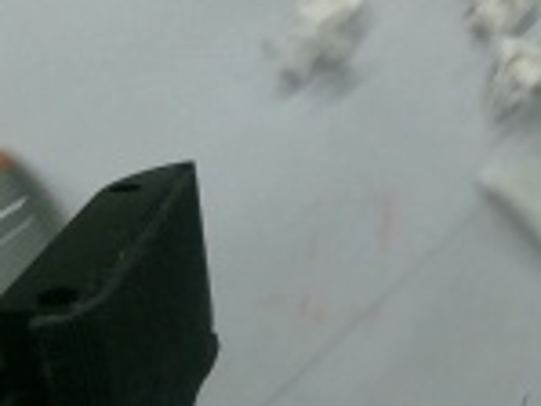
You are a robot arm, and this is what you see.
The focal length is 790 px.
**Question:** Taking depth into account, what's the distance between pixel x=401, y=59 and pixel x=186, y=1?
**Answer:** About 3.6 inches

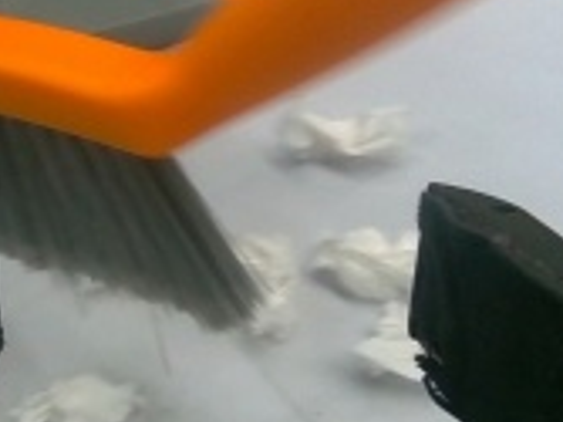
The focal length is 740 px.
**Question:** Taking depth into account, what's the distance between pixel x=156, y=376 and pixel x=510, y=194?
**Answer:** About 6.1 inches

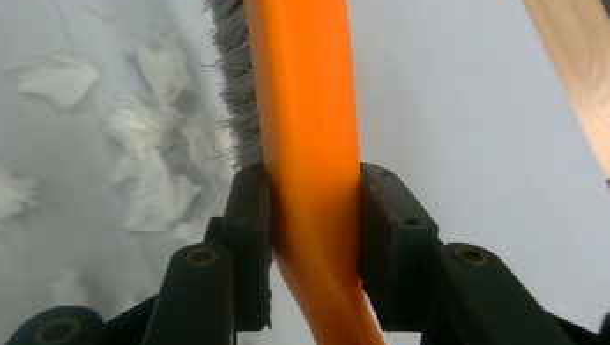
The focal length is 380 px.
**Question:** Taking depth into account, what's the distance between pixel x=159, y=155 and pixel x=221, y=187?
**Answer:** About 1.5 inches

